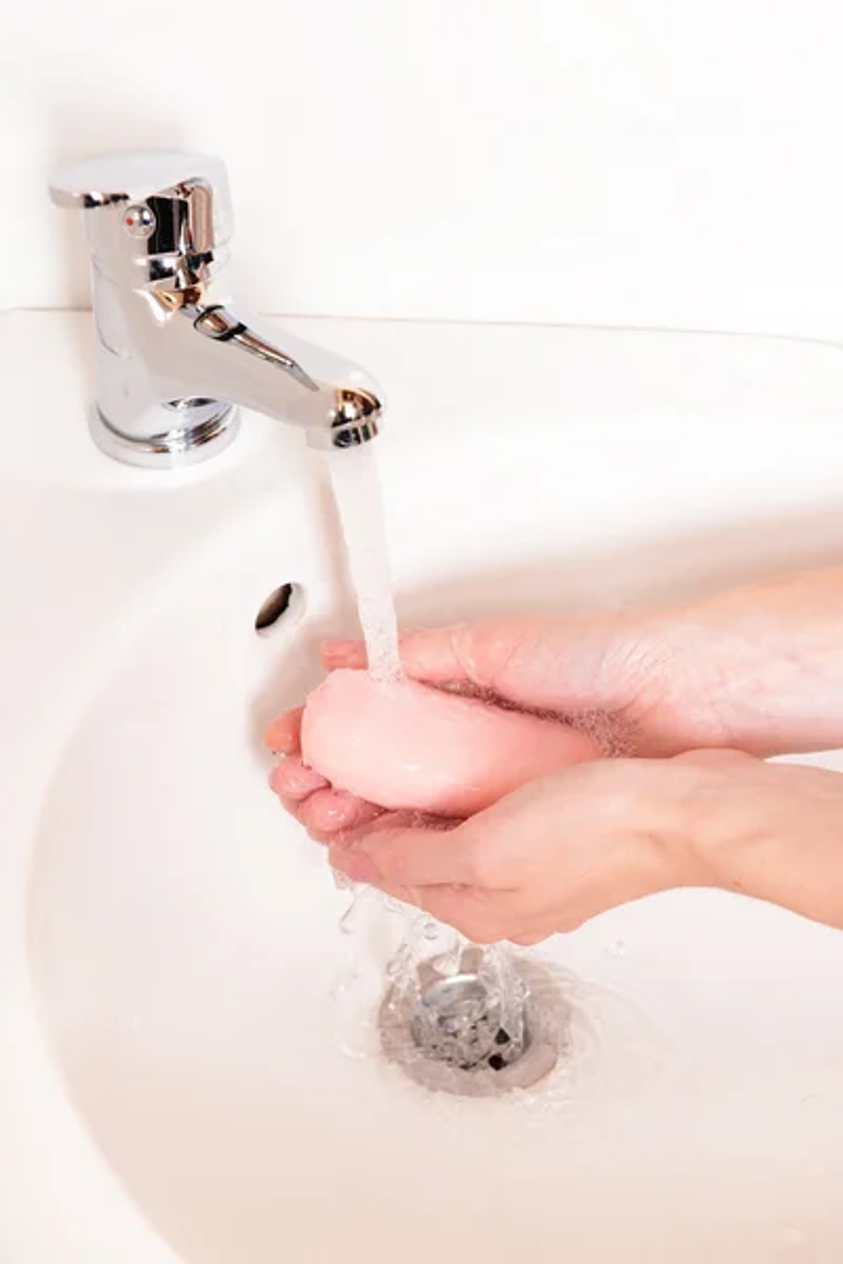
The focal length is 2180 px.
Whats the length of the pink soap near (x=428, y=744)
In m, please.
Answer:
0.097 m.
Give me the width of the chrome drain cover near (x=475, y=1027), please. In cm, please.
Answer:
6.5 cm.
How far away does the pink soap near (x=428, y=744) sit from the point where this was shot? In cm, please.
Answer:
71.1 cm.
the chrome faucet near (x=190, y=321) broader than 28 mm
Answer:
Yes.
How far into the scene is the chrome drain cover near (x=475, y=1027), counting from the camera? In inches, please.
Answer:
29.6 in.
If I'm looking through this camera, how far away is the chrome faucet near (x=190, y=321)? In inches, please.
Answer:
27.2 in.
